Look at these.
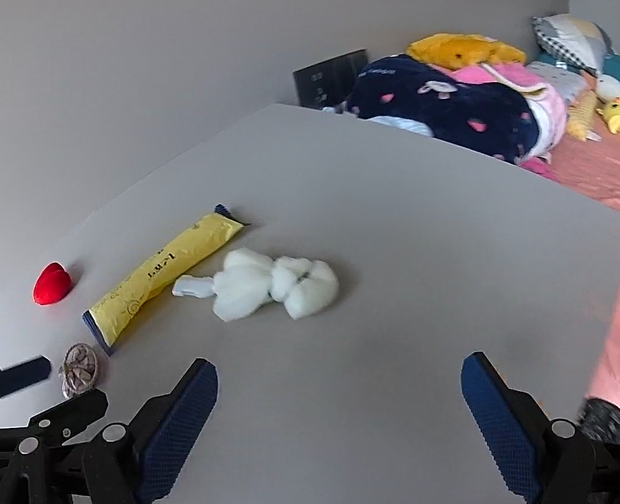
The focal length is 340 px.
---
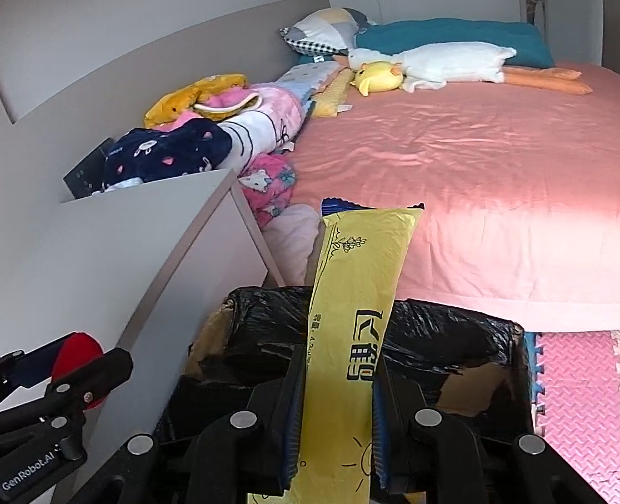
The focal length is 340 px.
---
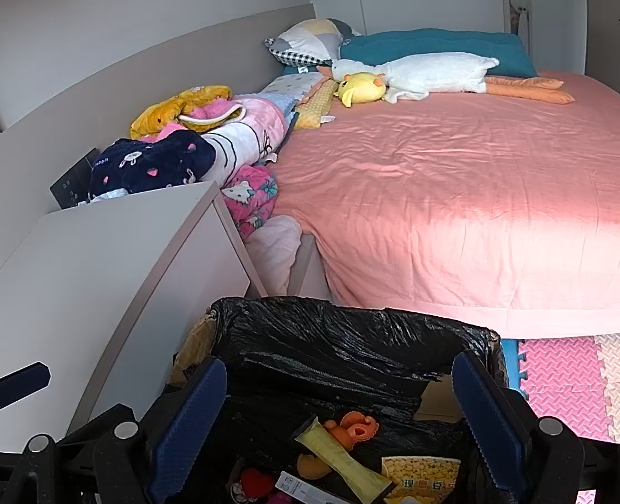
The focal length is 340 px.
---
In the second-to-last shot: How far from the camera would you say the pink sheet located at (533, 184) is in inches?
It's 26.6 inches away.
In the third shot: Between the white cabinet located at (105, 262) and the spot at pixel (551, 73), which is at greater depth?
It's the spot at pixel (551, 73).
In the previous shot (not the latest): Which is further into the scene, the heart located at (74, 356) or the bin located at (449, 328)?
The bin is farther.
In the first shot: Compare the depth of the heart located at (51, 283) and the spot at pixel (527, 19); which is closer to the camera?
The nearer one is the heart located at (51, 283).
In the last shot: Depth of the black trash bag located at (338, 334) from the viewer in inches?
13.3 inches from the camera.
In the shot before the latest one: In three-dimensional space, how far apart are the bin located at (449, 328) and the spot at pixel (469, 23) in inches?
It's about 70.3 inches.
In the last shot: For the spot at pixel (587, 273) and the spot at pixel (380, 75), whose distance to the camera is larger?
The spot at pixel (380, 75) is further.
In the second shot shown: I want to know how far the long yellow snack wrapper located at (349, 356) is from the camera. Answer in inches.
Close to 4.1 inches.
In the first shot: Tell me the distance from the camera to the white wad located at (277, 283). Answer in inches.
Around 7.7 inches.
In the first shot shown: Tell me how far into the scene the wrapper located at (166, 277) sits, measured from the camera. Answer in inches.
Around 9.1 inches.
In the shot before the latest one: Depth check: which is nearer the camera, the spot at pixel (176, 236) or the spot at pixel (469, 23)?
The spot at pixel (176, 236) is closer to the camera.
